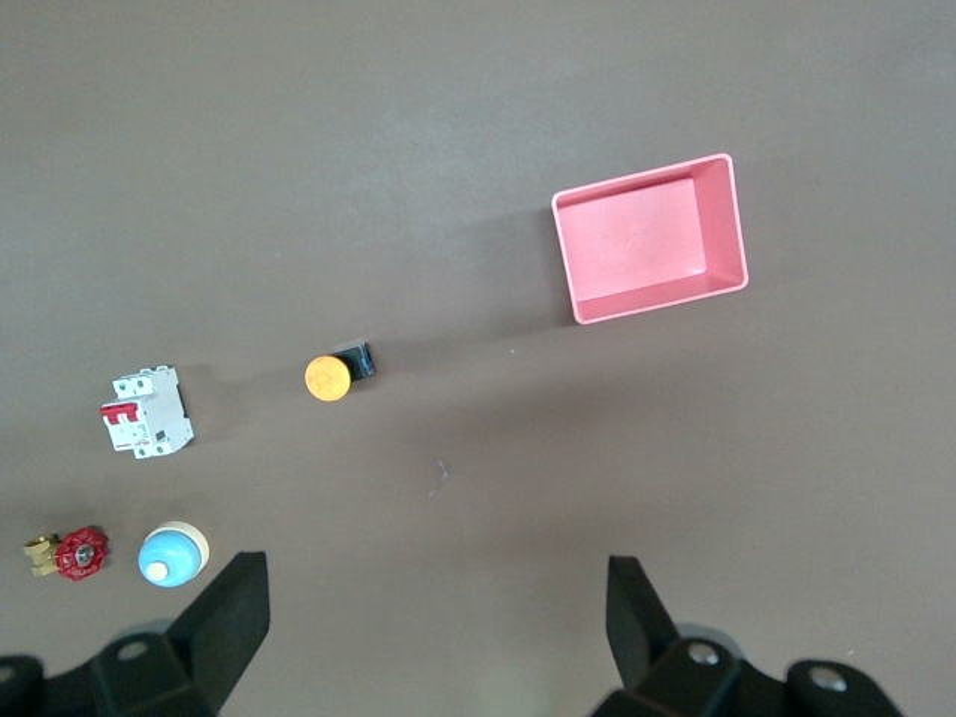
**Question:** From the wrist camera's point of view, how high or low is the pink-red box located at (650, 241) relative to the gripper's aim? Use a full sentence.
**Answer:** In the end effector frame, the vertical misalignment between the approach axis and the pink-red box is 12.6cm up.

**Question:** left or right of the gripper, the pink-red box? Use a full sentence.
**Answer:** Aligning the TCP with the pink-red box requires a shift to the right.

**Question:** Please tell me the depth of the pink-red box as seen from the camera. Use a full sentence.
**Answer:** The distance between the lens and the pink-red box is 52.8cm.

